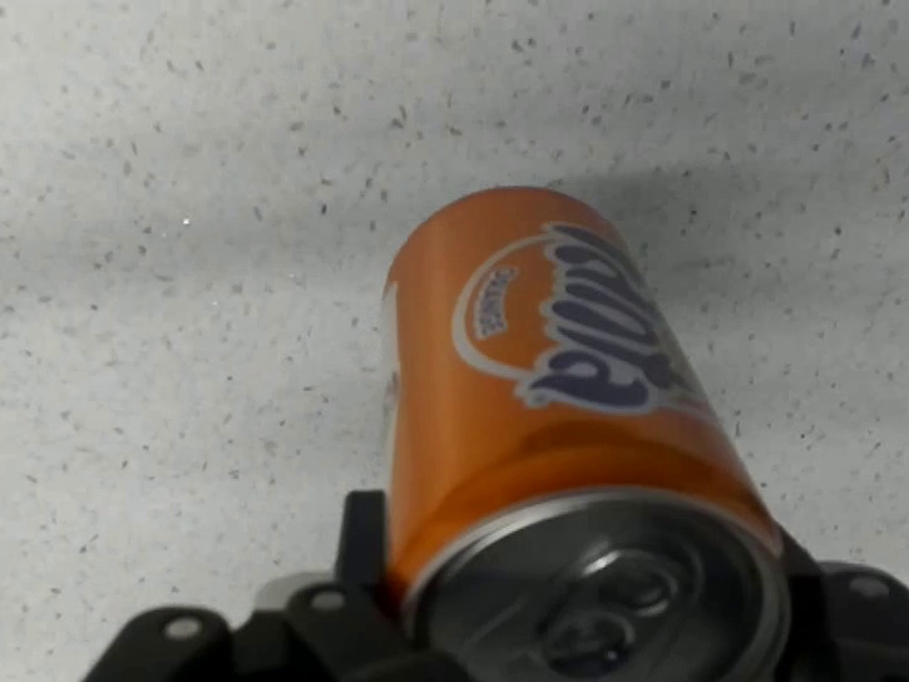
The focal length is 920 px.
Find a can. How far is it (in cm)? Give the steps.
Position in the image: (587, 574)
Opposite edges: (387, 570), (705, 398)
Size in pixels = sqrt((705 - 387)^2 + (570 - 398)^2) = 362 px
Real size ≈ 5.6 cm
Distance = focal length * real size / size in pixels = 920 * 5.6 / 362 = 14.2 cm
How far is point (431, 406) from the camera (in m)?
0.148
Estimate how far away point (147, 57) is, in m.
0.224
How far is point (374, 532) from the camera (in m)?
0.147
